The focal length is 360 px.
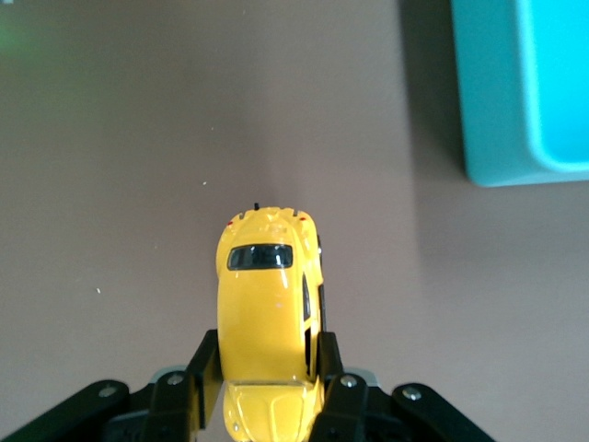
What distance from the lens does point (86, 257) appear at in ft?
0.93

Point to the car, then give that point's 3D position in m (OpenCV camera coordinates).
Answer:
(269, 295), at (-0.010, 0.027, 0.134)

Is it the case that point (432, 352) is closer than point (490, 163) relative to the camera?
No

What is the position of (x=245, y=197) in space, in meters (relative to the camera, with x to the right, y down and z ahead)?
(-0.039, -0.019, 0.271)

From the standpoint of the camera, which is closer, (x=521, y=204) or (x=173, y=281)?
(x=521, y=204)

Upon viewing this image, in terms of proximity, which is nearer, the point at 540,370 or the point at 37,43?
the point at 540,370

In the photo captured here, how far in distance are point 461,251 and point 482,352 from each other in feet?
0.23

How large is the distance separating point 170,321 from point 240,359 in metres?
0.16

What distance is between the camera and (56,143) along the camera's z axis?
0.962 feet

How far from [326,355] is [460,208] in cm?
16.5

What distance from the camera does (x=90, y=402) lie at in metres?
0.10

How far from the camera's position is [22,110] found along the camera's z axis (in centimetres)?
29.9

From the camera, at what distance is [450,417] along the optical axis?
9.7cm

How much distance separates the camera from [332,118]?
0.872 feet

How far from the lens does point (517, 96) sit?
159 mm

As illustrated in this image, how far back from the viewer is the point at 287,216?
15.4 cm

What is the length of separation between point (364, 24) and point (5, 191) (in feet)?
1.05

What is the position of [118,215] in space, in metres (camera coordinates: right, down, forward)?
(-0.142, -0.006, 0.283)
